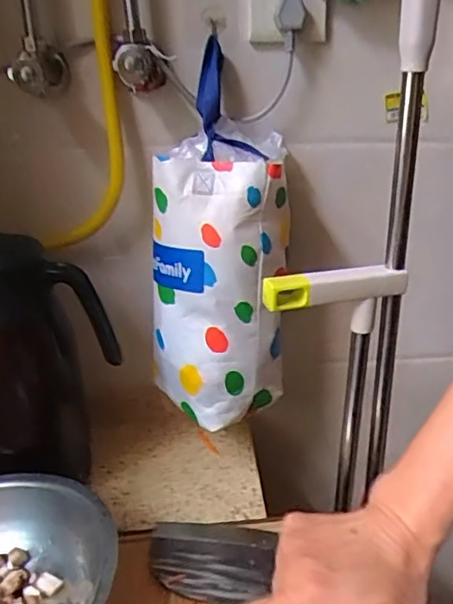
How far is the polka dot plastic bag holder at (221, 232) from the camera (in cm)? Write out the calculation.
Endpoints: (216, 36), (216, 432)
Physical size ≈ 42.5 cm
Size in pixels = 432 - 36 = 396 px
Focal length ≈ 580 px
Distance from the camera = focal length · physical size / size in pixels = 580 · 42.5 / 396 = 62.2 cm
